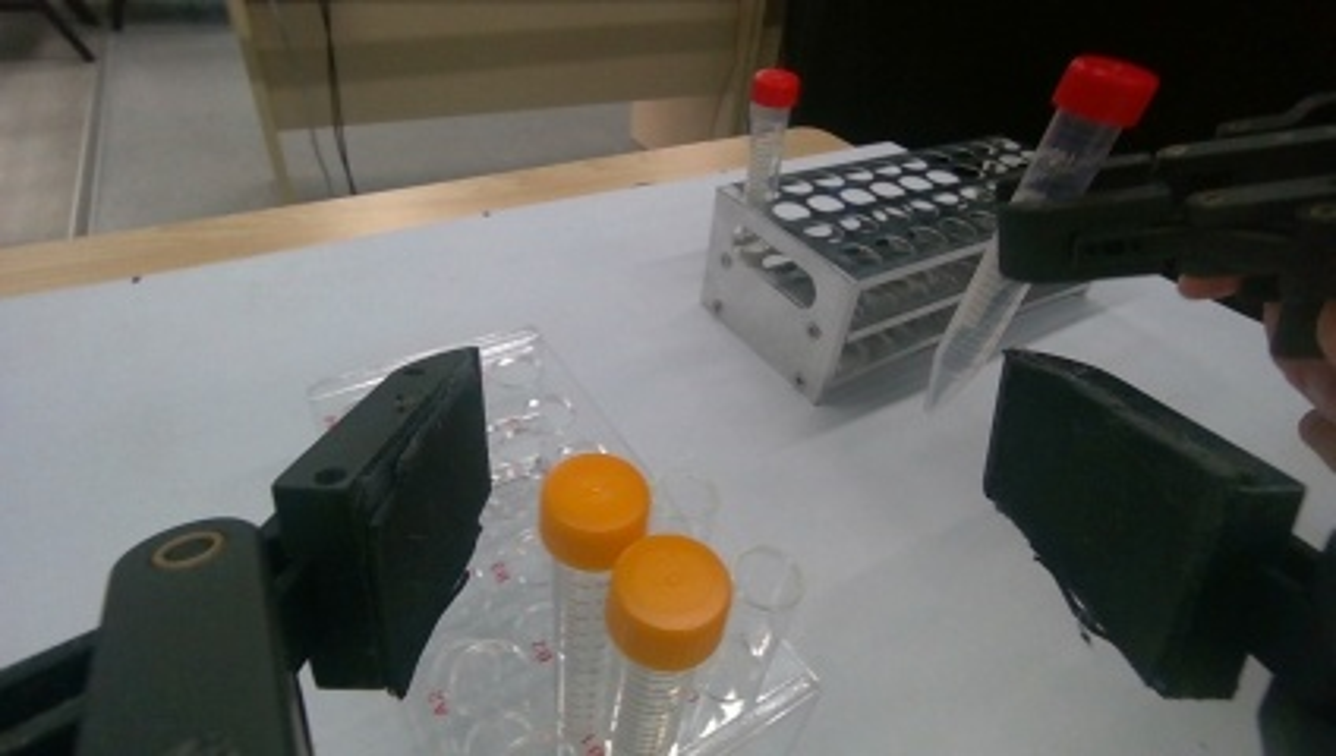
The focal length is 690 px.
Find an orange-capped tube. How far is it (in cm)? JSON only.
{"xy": [669, 590], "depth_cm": 11.3}
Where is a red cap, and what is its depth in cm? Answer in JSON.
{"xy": [1107, 86], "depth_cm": 16.8}
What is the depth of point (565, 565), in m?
0.129
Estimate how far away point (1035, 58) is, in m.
1.100
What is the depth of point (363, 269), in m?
0.398
